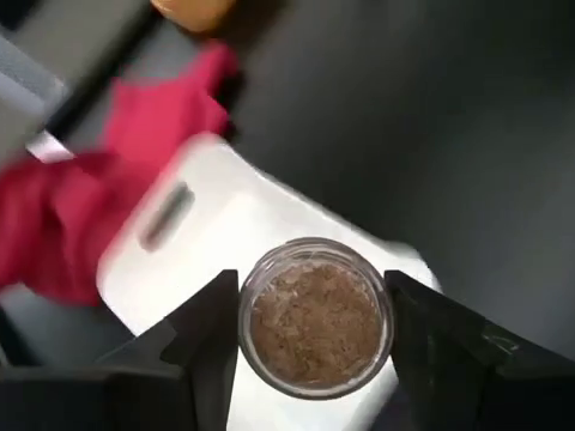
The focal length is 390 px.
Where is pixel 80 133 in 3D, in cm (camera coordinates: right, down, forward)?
(-24.1, -9.6, 44.5)

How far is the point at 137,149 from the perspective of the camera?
15.44 inches

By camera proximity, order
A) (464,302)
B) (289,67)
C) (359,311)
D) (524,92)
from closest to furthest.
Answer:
1. (359,311)
2. (464,302)
3. (524,92)
4. (289,67)

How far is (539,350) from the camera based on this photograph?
0.06m

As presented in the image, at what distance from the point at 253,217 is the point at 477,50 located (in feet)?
0.77

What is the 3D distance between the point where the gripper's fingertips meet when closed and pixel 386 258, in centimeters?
19.3

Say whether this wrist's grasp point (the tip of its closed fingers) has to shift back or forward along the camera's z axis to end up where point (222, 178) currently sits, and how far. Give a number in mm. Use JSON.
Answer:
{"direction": "forward", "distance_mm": 180}

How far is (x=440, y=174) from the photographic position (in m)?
0.31

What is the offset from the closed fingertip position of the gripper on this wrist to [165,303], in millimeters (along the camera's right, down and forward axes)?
(-96, 44, 170)

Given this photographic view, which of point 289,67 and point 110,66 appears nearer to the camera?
point 289,67

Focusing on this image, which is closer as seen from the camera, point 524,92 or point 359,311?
point 359,311

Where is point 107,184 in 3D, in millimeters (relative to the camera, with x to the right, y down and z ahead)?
(-172, -29, 364)

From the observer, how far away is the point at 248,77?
15.58 inches

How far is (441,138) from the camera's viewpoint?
1.032ft

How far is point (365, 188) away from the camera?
0.32m

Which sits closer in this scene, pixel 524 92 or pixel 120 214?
pixel 524 92

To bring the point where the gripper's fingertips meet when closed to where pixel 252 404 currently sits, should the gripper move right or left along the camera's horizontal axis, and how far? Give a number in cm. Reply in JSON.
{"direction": "left", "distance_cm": 2.9}

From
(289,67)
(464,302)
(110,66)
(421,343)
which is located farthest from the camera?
(110,66)

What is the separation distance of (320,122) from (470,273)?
0.18m

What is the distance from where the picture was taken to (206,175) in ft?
0.95

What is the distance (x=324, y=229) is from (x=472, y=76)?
0.595 feet

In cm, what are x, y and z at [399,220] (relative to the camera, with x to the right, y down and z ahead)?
(8.7, 0.4, 30.4)

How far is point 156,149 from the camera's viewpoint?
378 millimetres

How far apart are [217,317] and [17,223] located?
0.31 metres

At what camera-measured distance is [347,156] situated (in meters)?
0.33

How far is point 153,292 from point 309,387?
0.20 meters

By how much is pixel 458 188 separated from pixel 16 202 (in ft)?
1.16
